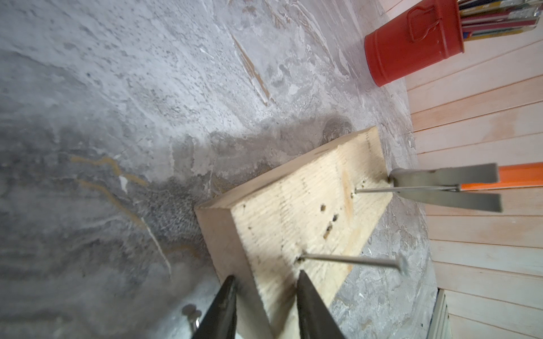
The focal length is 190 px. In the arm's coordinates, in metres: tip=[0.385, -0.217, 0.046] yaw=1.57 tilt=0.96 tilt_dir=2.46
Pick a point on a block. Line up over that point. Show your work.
Block: pixel (293, 212)
Where the gripper would land: (266, 280)
Error right in the picture ~ 0.008 m
Error up in the picture ~ 0.032 m
Picture right, in the arm's axes = (cos(yaw), sin(yaw)) = (cos(1.57), sin(1.57)) = (0.001, 1.000)
Picture up, in the arm's axes = (-sin(yaw), cos(yaw)) = (-1.000, 0.001)
Move = error right * picture right + error up * picture up = 0.008 * (0.001, 1.000) + 0.032 * (-1.000, 0.001) = (-0.032, 0.008) m
New position = tip + move = (0.385, -0.217) + (-0.032, 0.008) = (0.353, -0.209) m
Length of the move = sqrt((-0.032)**2 + 0.008**2) = 0.033 m
Already lined up (within 0.02 m)? 0.033 >= 0.02, so no
